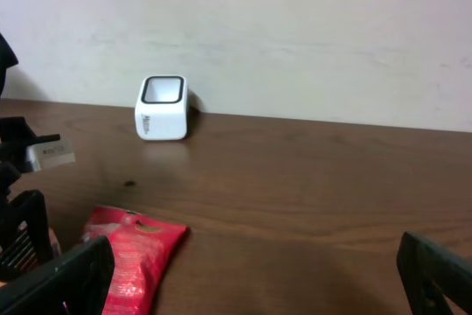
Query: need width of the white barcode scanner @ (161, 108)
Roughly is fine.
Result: Around 86 mm across.
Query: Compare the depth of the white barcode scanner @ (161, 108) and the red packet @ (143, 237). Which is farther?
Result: The farther one is the white barcode scanner.
